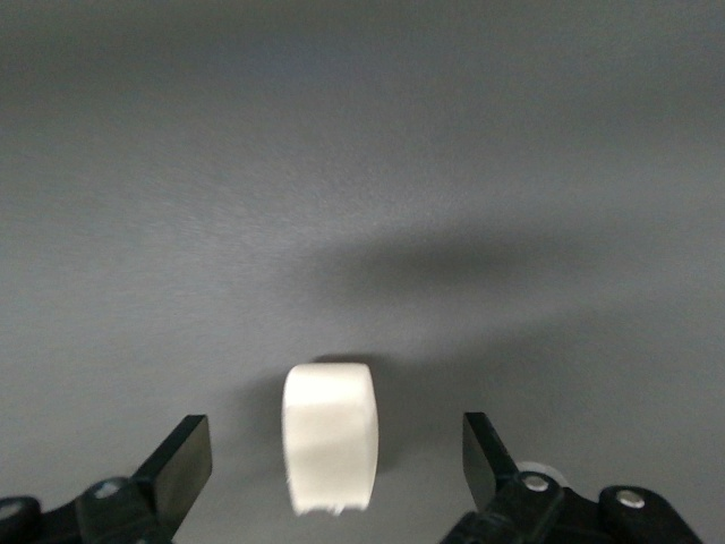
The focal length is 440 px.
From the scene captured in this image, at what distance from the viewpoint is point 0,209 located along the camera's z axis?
20.2 centimetres

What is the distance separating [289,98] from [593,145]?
0.470 feet

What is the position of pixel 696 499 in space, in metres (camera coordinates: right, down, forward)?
(0.169, 0.114, 0.223)

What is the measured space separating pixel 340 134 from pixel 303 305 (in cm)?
8.2

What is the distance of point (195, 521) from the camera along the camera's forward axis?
0.22 metres

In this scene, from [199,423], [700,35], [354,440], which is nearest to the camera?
[199,423]

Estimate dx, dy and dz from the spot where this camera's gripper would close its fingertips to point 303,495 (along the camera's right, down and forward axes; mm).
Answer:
(-16, 28, 15)

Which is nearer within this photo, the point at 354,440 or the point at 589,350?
the point at 354,440

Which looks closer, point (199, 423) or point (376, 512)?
point (199, 423)

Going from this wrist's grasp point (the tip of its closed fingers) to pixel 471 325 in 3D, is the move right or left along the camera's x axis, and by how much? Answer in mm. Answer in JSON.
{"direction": "right", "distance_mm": 61}

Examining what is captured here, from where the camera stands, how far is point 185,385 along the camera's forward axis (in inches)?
8.33

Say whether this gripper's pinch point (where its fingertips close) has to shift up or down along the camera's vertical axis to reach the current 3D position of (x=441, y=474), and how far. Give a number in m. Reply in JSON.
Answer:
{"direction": "down", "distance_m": 0.037}

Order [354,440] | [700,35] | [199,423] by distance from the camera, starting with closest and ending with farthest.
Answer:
[199,423] → [354,440] → [700,35]

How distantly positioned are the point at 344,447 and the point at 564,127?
17.4 centimetres

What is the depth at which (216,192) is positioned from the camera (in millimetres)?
203

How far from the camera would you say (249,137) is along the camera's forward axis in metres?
0.20

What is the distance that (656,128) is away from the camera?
20.5cm

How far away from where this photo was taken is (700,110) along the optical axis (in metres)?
0.20

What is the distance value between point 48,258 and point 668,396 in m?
0.31

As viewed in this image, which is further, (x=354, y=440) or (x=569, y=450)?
(x=569, y=450)

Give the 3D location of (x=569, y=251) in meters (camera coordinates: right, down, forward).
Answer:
(0.097, -0.012, 0.209)

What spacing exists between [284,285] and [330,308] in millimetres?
24

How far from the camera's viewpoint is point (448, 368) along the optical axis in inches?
8.41

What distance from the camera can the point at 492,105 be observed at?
0.663ft

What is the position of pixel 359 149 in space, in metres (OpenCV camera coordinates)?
(-0.003, -0.059, 0.203)

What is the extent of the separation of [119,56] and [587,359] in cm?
26.2

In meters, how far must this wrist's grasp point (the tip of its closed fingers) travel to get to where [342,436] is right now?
0.01
